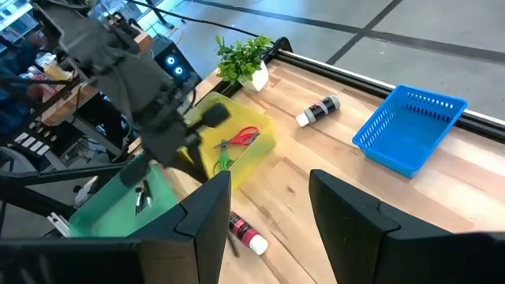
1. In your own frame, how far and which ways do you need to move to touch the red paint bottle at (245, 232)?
2.2 cm left; 26.3 cm down; 28.1 cm forward
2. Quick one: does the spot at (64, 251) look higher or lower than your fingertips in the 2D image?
lower
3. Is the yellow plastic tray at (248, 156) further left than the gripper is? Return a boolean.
true
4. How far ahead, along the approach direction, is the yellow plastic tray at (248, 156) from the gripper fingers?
40.9 cm
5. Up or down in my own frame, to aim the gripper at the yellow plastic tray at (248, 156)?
down
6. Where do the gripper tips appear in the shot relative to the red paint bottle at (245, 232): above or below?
above
